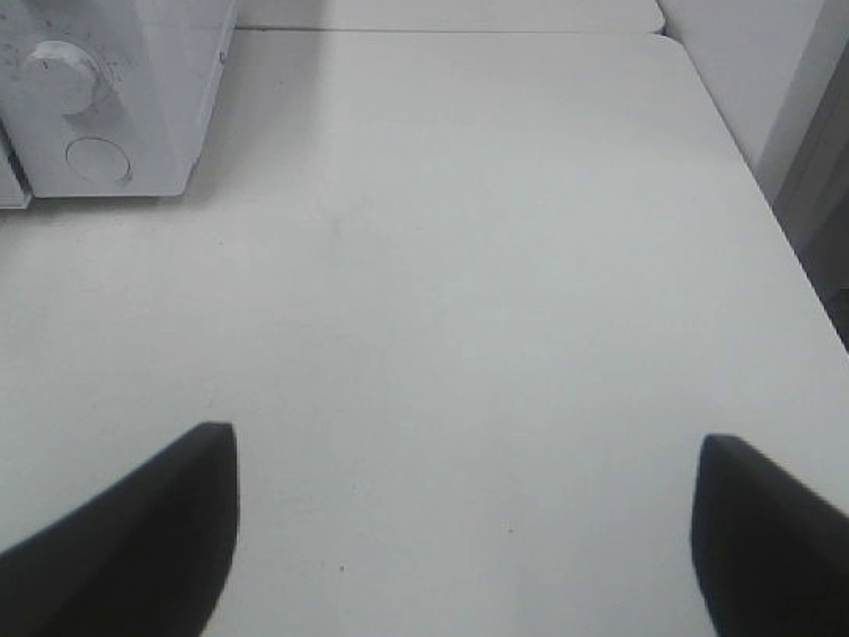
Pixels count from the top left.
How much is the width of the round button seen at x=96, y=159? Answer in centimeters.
About 3.5cm, judging by the image.
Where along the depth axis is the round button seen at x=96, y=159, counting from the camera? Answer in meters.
About 0.482m.
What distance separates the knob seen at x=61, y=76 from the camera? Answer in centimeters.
The knob seen at x=61, y=76 sits about 42.4cm away.
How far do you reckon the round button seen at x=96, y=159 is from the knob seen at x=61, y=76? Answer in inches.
It's about 2.7in.
